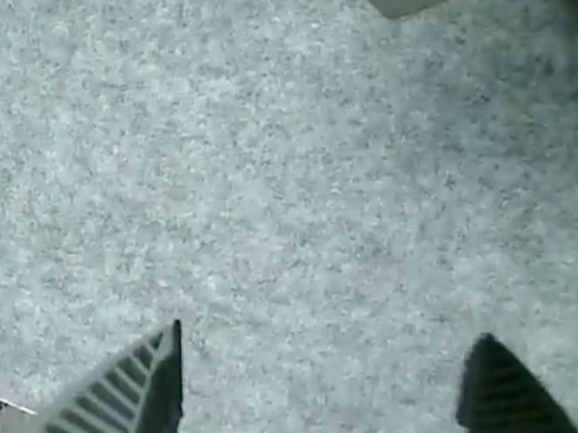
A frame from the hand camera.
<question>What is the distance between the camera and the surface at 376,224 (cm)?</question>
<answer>21.1 cm</answer>
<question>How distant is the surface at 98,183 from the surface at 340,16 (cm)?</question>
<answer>9.4 cm</answer>
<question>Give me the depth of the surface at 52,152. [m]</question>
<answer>0.205 m</answer>
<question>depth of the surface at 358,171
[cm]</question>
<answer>20.7 cm</answer>
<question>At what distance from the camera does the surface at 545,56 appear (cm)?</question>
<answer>19.3 cm</answer>
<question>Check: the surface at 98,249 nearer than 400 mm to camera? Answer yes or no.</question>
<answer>yes</answer>
